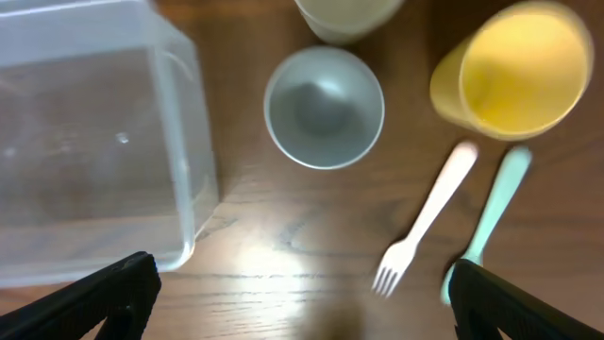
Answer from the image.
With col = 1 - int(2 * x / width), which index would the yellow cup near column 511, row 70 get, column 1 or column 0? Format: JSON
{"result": "column 0"}
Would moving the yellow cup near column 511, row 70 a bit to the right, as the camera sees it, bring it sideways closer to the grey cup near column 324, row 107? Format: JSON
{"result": "no"}
